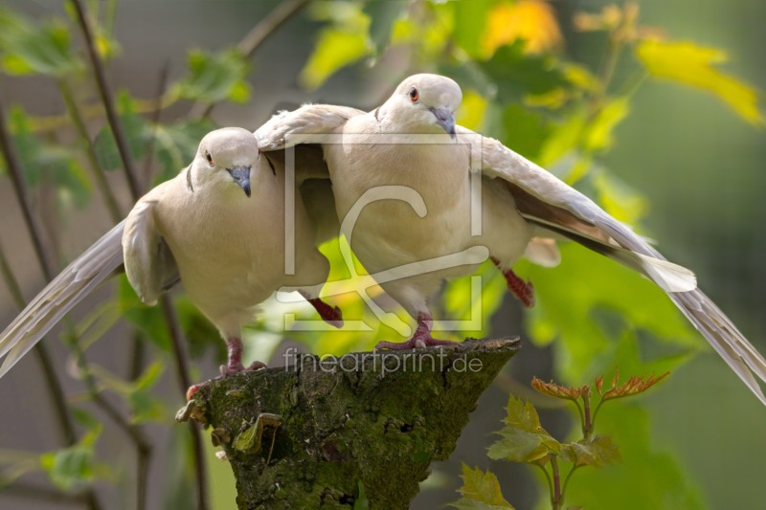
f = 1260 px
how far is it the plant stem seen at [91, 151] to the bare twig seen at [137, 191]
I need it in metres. ~0.053 metres
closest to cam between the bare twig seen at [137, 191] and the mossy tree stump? Pretty sure it's the mossy tree stump.
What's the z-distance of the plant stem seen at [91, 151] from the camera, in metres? That's 0.774 metres.
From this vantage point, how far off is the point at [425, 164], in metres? Somewhere near 0.585 metres.
